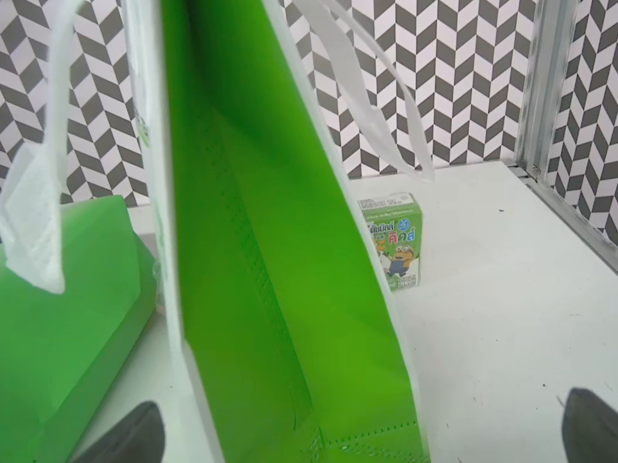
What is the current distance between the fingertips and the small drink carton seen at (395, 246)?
about 23.0 cm

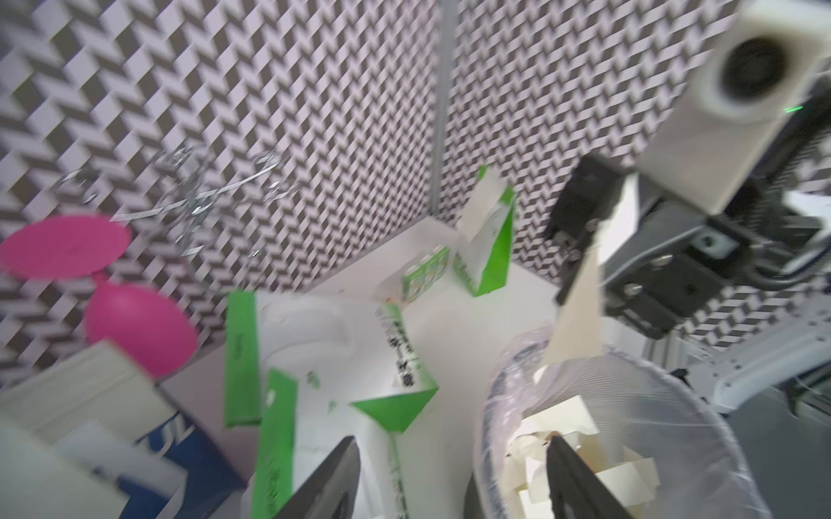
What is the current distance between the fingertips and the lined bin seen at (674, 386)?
about 31.4 cm

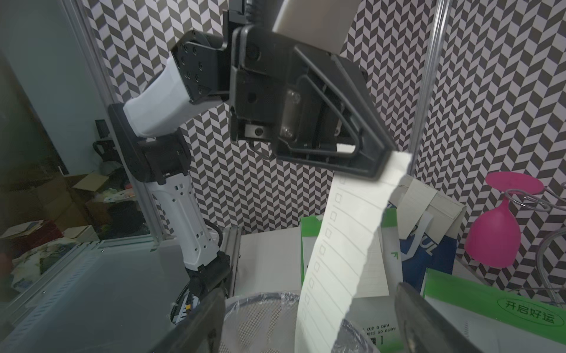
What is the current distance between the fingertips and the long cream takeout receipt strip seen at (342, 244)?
about 3.1 cm

